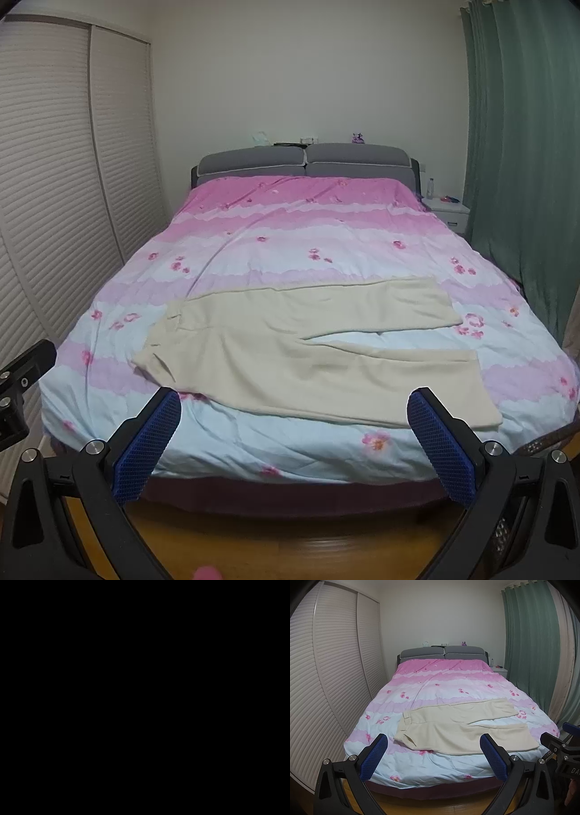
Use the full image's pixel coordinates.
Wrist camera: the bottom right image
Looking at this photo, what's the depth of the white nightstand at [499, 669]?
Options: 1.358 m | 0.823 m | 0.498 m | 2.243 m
2.243 m
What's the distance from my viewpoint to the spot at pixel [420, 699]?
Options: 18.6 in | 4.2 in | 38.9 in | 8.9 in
38.9 in
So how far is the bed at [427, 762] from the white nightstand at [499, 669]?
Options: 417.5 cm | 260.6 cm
260.6 cm
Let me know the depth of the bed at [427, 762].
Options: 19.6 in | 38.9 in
19.6 in
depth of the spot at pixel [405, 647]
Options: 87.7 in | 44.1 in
87.7 in
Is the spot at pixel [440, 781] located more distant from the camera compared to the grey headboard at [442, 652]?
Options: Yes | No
No
